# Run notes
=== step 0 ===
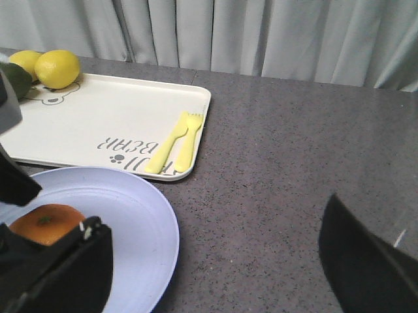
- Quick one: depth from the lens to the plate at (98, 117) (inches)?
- The picture puts the plate at (98, 117) at a depth of 20.8 inches.
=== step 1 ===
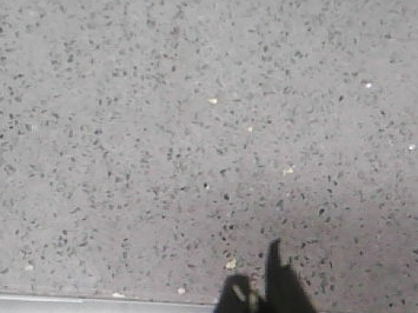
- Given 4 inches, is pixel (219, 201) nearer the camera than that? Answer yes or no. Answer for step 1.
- no
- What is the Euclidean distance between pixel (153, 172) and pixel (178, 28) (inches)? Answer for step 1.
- The estimated distance from pixel (178, 28) to pixel (153, 172) is 2.7 inches.
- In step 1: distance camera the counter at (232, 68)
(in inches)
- The camera depth at the counter at (232, 68) is 10.3 inches.
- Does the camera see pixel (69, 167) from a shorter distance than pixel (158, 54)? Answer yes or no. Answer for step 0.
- yes
